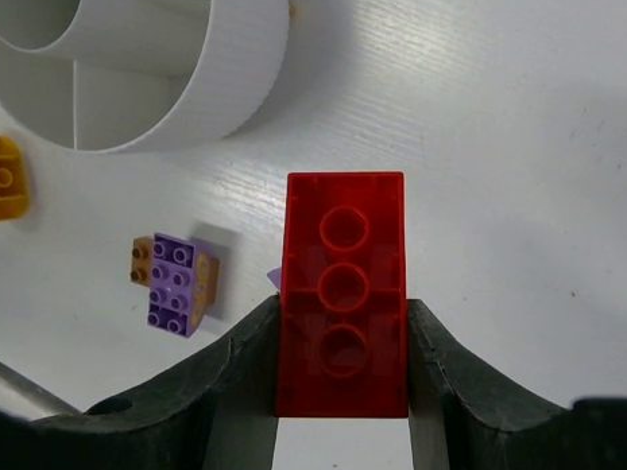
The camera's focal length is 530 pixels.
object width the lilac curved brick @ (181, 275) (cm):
4
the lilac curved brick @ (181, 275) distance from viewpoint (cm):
32
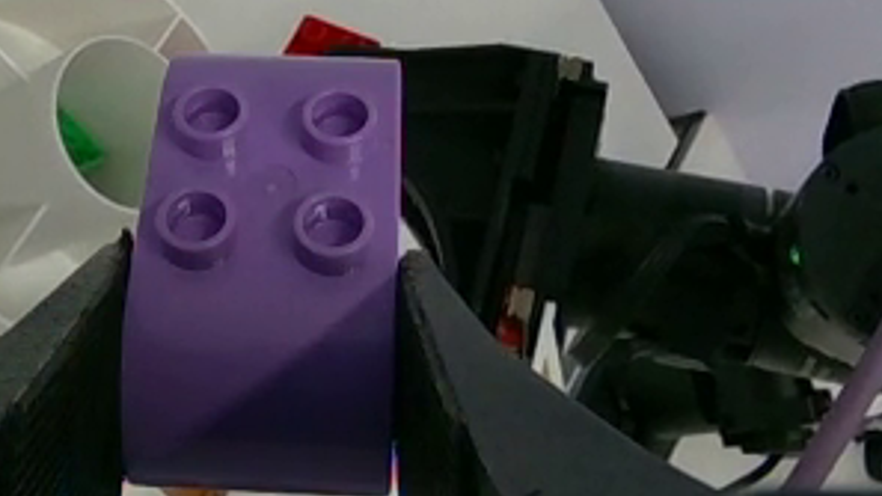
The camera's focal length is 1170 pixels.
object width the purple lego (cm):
3
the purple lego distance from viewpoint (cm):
13
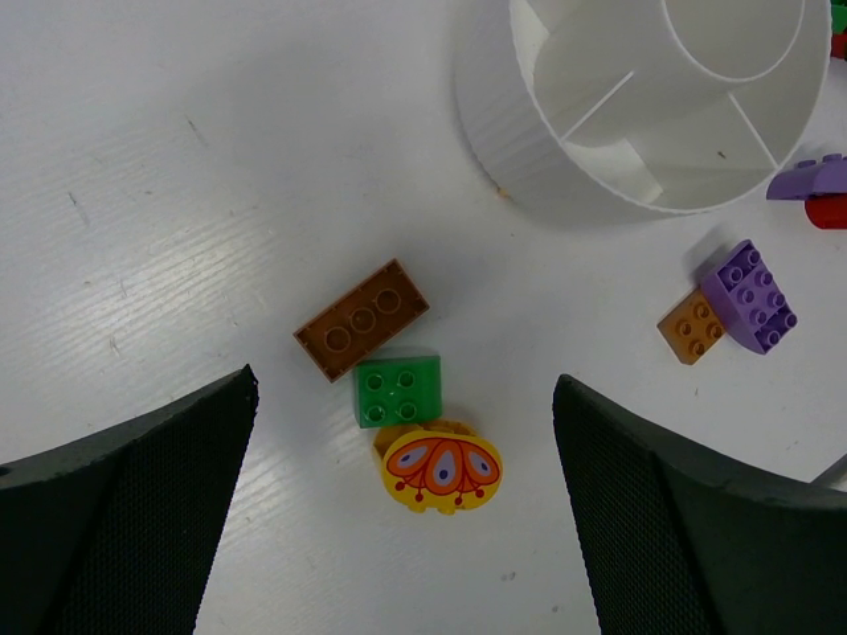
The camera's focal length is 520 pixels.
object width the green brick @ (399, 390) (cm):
4
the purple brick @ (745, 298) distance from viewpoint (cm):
30
